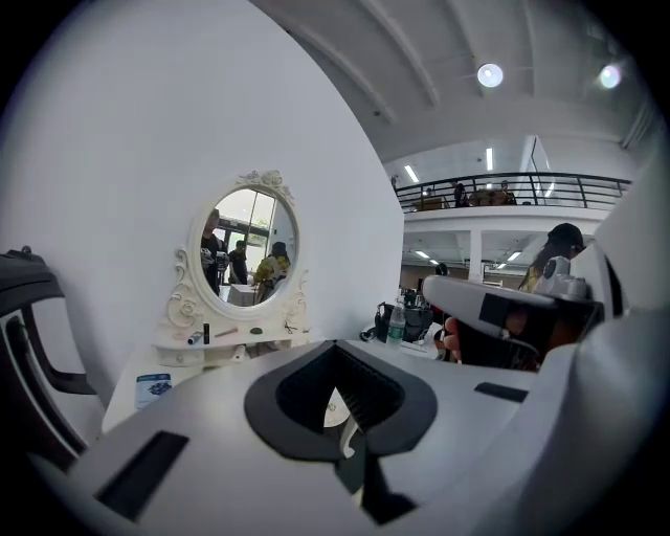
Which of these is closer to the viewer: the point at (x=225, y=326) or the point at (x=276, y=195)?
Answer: point at (x=225, y=326)
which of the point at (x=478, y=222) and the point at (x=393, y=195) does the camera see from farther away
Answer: point at (x=478, y=222)
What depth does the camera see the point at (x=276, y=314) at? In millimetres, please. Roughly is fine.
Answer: 745
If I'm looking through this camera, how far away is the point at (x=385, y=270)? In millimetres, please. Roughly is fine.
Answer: 1587
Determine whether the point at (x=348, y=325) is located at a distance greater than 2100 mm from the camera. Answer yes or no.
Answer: No.
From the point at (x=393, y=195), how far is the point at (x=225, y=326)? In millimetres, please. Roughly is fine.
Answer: 1931
